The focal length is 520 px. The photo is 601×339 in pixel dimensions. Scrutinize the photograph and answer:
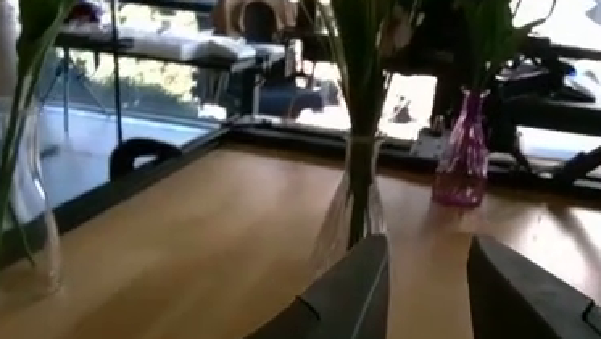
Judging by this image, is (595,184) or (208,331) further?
(595,184)

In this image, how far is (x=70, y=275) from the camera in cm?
46.4

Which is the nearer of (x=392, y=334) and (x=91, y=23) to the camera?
(x=392, y=334)

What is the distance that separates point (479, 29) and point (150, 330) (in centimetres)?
45.6

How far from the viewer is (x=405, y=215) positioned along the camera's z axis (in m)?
0.61

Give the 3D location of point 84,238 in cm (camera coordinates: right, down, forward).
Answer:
(-19.9, 6.4, 52.6)

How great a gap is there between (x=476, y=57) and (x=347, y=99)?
0.30m

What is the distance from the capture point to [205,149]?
78.1 cm

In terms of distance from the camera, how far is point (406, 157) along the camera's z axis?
2.531ft

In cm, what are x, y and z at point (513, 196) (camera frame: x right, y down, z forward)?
(29.6, 3.7, 69.3)

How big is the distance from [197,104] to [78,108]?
86.2 cm

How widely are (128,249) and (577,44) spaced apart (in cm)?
353.3

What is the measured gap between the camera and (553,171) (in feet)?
2.35

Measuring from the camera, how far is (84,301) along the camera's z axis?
43.0 cm

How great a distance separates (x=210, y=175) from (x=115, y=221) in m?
0.17

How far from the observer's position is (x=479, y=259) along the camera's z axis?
9.5 cm

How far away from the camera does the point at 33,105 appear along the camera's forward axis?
396 mm

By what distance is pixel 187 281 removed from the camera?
46.2 centimetres

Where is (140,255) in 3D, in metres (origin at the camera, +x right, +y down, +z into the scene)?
(-0.141, 0.078, 0.498)

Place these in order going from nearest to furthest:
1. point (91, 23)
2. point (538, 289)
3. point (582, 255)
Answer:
point (538, 289)
point (582, 255)
point (91, 23)

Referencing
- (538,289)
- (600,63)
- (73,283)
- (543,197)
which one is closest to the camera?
(538,289)

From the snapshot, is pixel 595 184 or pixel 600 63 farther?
pixel 600 63

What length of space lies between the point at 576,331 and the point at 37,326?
411mm
